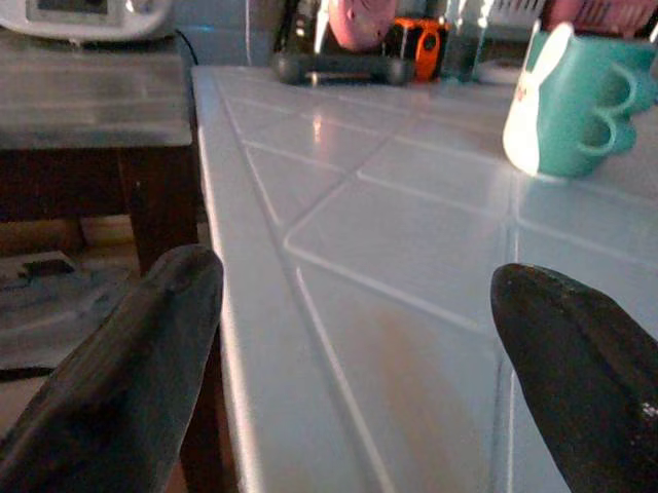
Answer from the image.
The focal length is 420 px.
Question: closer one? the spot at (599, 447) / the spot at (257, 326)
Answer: Should be the spot at (599, 447).

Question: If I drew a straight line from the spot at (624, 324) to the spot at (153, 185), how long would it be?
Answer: roughly 0.372 metres

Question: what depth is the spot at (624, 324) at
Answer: About 0.069 metres.

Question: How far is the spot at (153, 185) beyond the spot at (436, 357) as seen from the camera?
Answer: About 0.223 metres.

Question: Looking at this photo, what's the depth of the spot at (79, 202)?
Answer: It's 0.366 metres away.

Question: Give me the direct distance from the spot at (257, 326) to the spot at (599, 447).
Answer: About 0.113 metres apart.

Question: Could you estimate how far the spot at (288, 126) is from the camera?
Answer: 0.369 metres, roughly.

